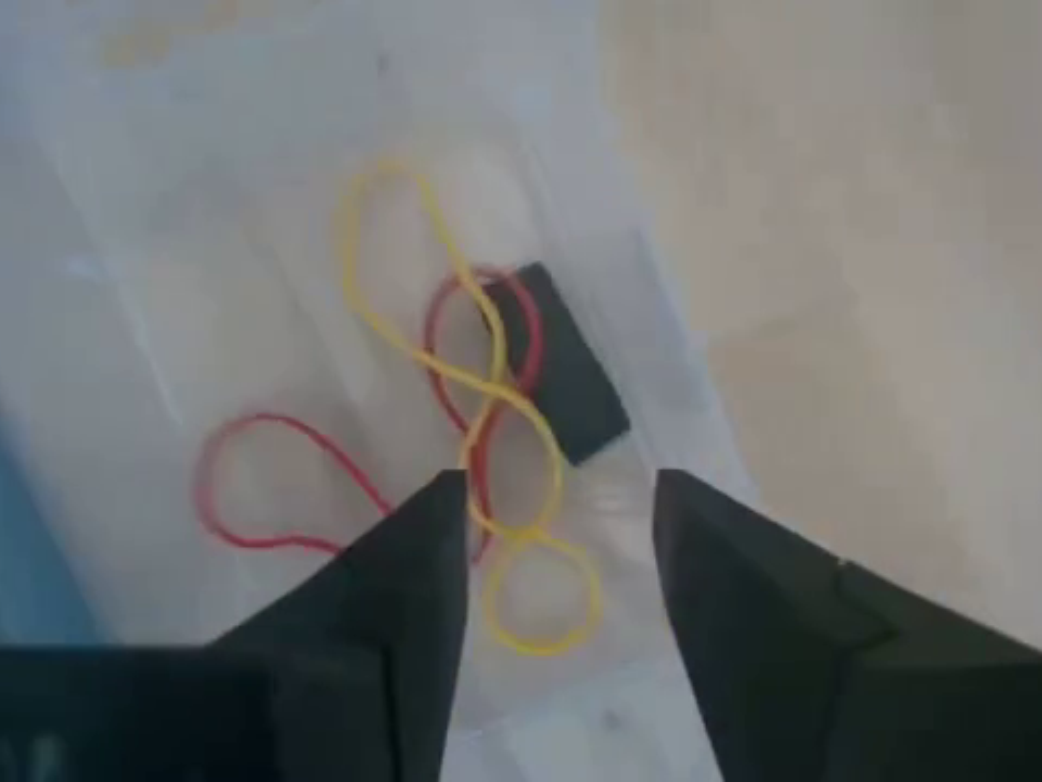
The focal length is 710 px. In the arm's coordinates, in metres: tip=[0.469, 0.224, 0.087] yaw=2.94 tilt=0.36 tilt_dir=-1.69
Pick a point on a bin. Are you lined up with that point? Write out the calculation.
Bin: at (113, 283)
Where the gripper would land: (531, 457)
Error right in the picture: about -0.117 m
Error up in the picture: about 0.048 m
Picture right, in the arm's axes = (cos(yaw), sin(yaw)) = (cos(2.94), sin(2.94)) = (-0.980, 0.200)
Picture up, in the arm's axes = (-sin(yaw), cos(yaw)) = (-0.200, -0.980)
Move = error right * picture right + error up * picture up = -0.117 * (-0.980, 0.200) + 0.048 * (-0.200, -0.980) = (0.105, -0.070) m
New position = tip + move = (0.469, 0.224) + (0.105, -0.070) = (0.574, 0.154) m
Length of the move = sqrt(0.105^2 + (-0.070)^2) = 0.126 m
Lined up (within 0.02 m)? 0.126 >= 0.02, so no
